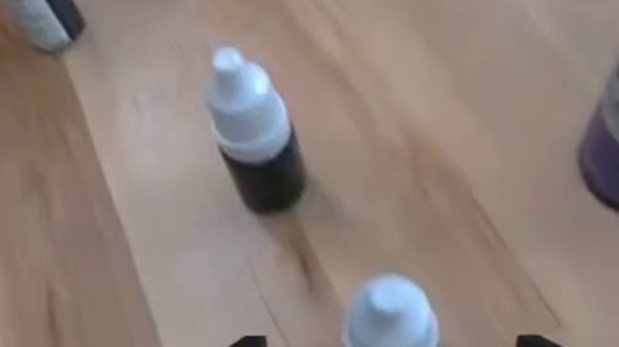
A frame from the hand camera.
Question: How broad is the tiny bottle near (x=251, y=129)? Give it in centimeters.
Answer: 1.6 cm

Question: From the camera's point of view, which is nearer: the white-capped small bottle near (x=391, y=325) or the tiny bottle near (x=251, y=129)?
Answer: the white-capped small bottle

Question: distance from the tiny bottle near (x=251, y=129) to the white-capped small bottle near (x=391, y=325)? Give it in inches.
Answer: 2.3 in

